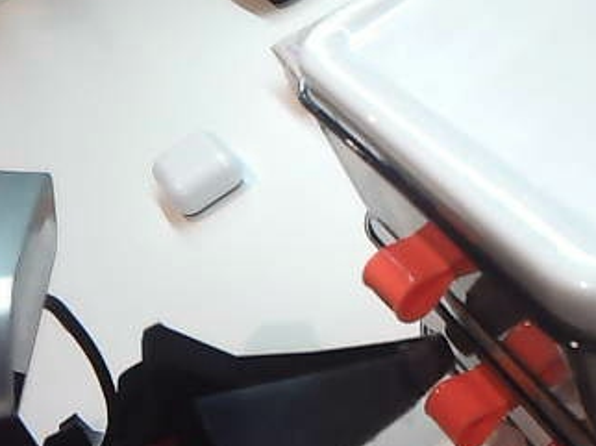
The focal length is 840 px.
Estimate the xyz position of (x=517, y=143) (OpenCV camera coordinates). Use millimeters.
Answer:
(41, -15, 152)

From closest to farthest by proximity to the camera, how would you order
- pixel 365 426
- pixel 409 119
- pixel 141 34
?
pixel 409 119
pixel 365 426
pixel 141 34

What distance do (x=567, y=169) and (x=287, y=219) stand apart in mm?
300

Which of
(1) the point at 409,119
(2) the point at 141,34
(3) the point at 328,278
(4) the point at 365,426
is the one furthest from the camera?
(2) the point at 141,34

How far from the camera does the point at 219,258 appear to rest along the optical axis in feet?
1.44

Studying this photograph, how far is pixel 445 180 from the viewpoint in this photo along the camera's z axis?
0.512 feet

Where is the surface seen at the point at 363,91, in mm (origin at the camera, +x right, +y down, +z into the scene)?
(15, -30, 189)

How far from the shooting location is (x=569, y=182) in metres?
0.14

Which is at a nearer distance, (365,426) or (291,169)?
(365,426)

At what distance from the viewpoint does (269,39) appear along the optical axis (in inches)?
23.50

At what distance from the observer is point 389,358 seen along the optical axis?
22.7 cm

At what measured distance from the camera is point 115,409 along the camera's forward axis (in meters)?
0.24

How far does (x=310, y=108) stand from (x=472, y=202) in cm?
8.1

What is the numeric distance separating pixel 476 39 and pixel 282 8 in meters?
0.46

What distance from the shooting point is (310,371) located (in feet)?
0.75

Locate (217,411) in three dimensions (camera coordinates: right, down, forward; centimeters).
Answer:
(-2.1, 5.0, 23.1)

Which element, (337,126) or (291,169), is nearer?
(337,126)

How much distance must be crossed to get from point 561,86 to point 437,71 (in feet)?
0.10

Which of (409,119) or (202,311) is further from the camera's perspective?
(202,311)

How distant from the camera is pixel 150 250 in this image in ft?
1.54

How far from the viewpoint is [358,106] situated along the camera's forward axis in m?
0.19

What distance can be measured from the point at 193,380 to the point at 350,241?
0.599ft
